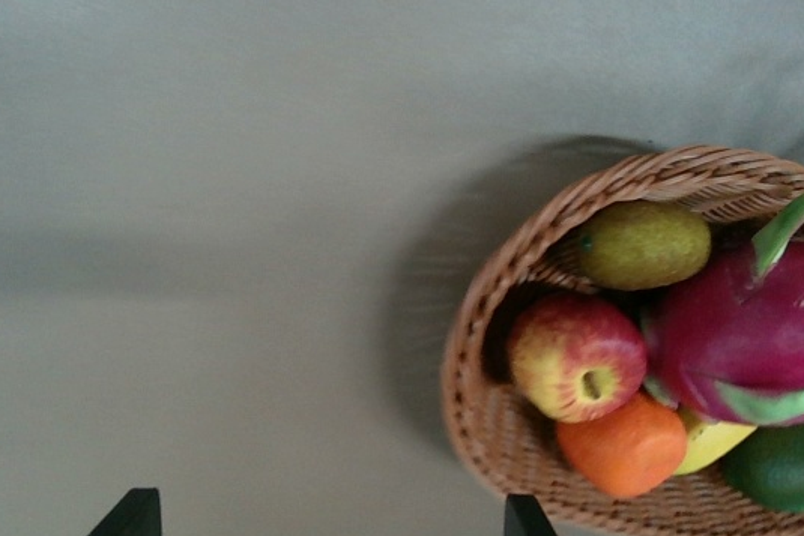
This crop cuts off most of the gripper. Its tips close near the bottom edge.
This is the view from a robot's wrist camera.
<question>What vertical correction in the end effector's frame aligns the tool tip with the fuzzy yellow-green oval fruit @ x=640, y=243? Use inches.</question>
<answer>3.2 in up</answer>
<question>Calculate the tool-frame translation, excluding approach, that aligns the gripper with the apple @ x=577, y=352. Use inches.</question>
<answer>4.6 in right; 1.0 in up</answer>
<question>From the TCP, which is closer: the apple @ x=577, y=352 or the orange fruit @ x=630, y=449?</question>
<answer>the apple</answer>
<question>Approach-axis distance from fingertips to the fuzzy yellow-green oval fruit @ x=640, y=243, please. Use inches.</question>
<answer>5.2 in</answer>
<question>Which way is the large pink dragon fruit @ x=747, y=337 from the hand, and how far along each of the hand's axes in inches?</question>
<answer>7.6 in right; 1.5 in up; 4.7 in forward</answer>
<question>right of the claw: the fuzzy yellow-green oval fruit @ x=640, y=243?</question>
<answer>yes</answer>
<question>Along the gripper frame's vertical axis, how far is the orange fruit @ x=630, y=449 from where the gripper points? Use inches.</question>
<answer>1.4 in down</answer>
